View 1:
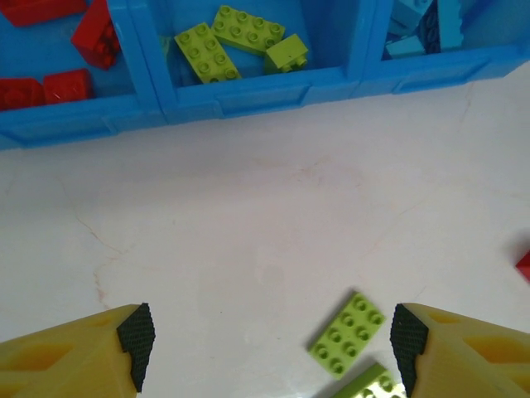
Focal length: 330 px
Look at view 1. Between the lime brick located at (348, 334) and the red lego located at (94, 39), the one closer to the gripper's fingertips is the lime brick.
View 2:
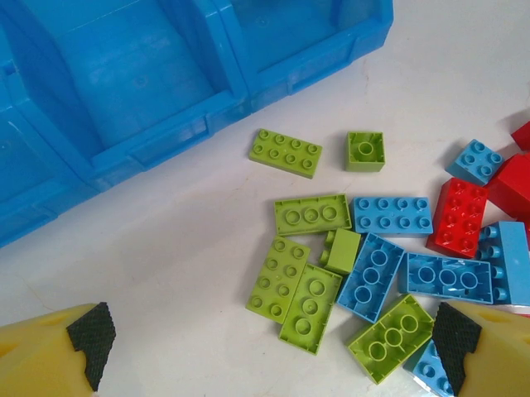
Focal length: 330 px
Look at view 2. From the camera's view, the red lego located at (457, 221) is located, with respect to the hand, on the right.
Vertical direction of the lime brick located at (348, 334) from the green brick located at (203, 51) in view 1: down
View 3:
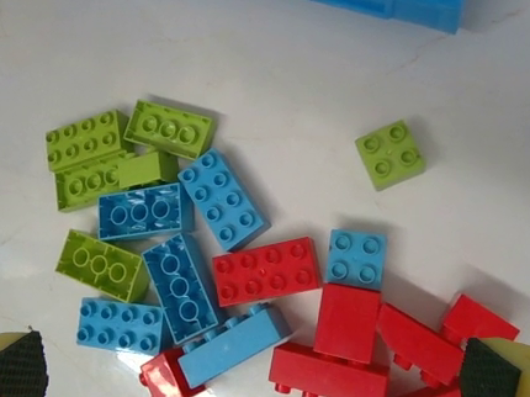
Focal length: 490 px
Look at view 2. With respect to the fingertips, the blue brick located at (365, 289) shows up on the right side of the frame.
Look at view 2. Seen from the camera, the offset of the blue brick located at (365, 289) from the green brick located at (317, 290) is 1.4 inches right, 0.2 inches up and 0.5 inches back.
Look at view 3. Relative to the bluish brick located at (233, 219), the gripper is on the right.
